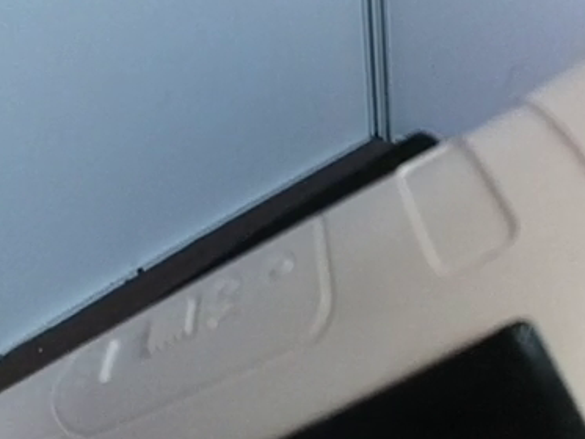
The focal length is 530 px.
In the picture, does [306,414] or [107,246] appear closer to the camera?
[306,414]

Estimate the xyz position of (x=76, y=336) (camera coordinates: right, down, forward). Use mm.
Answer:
(-237, 125, 533)

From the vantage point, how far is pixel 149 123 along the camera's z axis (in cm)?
61.1

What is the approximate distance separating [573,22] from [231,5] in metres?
0.457

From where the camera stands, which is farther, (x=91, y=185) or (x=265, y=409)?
(x=91, y=185)

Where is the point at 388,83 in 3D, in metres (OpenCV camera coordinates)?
(0.163, -0.235, 0.879)

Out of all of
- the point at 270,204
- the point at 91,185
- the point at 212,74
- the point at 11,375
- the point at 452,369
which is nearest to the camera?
the point at 452,369

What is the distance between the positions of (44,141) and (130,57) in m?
0.137

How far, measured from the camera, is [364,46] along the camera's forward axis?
2.767 ft

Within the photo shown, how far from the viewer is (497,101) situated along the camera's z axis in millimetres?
742

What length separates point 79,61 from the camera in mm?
527

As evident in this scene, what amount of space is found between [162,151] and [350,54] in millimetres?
366

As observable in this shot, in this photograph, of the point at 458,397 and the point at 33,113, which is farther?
the point at 33,113

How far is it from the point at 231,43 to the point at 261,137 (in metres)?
0.143

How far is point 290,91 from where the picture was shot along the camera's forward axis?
757mm

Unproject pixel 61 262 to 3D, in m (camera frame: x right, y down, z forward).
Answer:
(-0.267, 0.049, 0.571)

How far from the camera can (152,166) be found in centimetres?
62.9

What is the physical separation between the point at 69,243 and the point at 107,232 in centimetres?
5.0

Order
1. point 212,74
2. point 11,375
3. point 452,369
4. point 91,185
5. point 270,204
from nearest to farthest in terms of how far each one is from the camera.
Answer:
1. point 452,369
2. point 11,375
3. point 91,185
4. point 212,74
5. point 270,204

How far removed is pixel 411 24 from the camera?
793 mm

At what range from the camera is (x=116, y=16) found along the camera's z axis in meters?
0.542

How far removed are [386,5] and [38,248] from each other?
638mm

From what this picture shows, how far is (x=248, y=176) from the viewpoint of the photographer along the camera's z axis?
74.2 cm
